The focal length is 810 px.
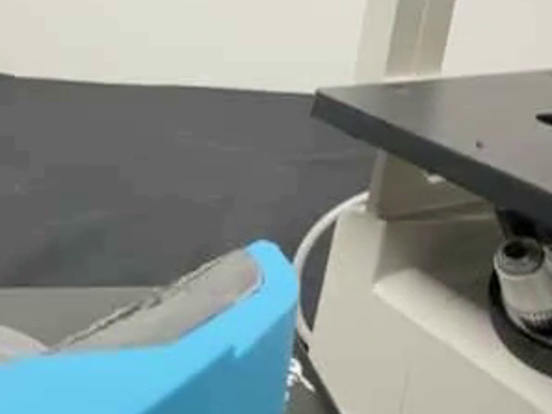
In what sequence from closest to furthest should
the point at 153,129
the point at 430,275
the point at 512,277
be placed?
the point at 512,277 < the point at 430,275 < the point at 153,129

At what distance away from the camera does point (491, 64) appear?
108.4cm

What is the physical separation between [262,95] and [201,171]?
321 mm

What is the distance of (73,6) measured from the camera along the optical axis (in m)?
1.035

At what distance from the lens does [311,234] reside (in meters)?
0.484

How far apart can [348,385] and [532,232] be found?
0.129 metres

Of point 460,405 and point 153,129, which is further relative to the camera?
point 153,129

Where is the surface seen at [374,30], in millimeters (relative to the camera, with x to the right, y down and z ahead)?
(50, -91, 421)

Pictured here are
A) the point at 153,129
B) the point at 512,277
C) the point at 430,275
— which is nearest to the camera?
the point at 512,277

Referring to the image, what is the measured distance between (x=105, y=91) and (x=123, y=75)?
0.078 meters

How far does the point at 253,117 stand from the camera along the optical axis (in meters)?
0.969

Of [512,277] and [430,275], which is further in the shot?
[430,275]

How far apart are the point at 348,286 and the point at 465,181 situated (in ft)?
0.413

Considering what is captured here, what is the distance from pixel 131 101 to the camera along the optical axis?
97.8cm

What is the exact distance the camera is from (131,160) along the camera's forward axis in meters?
0.790

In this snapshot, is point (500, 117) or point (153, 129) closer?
point (500, 117)

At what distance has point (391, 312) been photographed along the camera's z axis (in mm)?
378

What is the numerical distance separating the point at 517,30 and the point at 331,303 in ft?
2.502

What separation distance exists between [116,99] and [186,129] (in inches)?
5.13

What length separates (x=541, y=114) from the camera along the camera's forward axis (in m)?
0.351

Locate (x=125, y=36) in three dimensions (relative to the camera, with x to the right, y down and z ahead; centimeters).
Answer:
(-20.1, -23.0, 105.9)

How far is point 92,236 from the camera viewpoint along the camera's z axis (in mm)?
618

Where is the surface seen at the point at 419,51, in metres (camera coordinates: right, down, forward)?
(0.073, -0.081, 0.427)
